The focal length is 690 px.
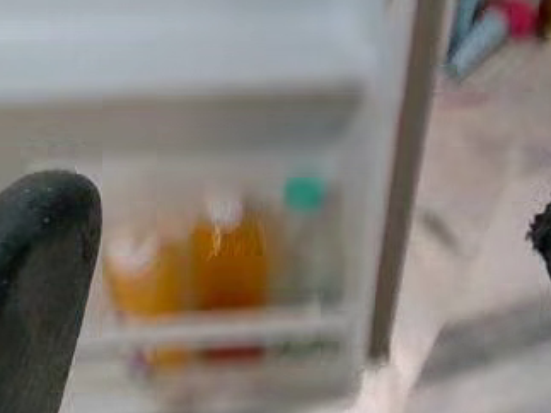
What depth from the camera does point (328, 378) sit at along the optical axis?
619 millimetres

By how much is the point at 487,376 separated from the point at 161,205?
63.9 cm

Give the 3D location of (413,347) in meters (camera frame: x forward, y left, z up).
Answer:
(1.035, -0.202, -0.205)

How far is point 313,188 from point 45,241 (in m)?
0.48

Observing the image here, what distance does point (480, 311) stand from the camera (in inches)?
42.89

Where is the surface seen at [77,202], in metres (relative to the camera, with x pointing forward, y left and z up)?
(0.092, 0.026, 0.001)

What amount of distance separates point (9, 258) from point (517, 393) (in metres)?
1.02

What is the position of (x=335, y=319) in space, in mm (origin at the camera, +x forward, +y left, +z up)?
(595, -50, -95)

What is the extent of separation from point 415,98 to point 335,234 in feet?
0.54

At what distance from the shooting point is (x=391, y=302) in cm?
58.4

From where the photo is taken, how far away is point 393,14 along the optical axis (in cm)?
41.8

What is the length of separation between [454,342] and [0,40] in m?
0.80

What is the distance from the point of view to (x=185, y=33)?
46.4 centimetres

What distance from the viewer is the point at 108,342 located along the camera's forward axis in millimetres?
574

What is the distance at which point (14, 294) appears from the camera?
70mm

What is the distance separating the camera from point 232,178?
55.6 centimetres

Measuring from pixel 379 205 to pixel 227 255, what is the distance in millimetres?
139

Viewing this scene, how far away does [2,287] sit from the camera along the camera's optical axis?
0.225 feet
